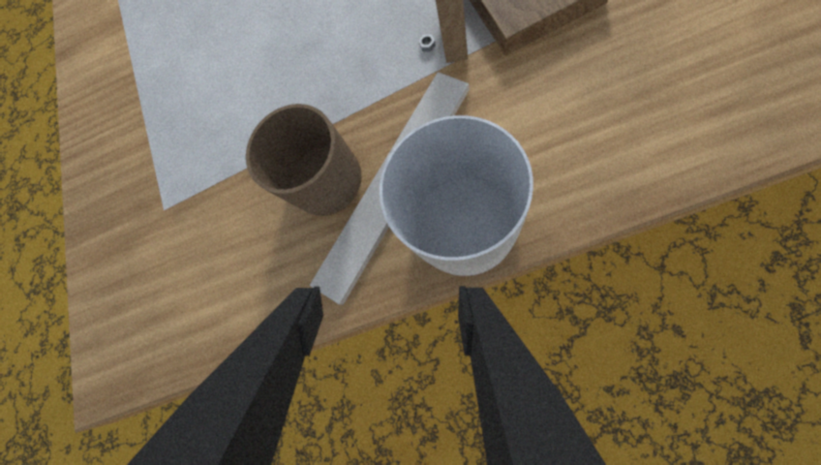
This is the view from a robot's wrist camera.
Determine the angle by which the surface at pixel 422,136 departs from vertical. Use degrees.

0

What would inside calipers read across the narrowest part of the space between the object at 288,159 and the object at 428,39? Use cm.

8

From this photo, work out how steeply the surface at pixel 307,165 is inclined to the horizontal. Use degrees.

0

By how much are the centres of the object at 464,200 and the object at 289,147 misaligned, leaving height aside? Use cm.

10

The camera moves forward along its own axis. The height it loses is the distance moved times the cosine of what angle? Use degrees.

18

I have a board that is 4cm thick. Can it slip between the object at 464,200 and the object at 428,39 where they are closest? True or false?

True.

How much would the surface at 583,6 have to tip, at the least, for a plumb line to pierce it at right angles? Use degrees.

90

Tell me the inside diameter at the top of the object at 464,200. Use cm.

6

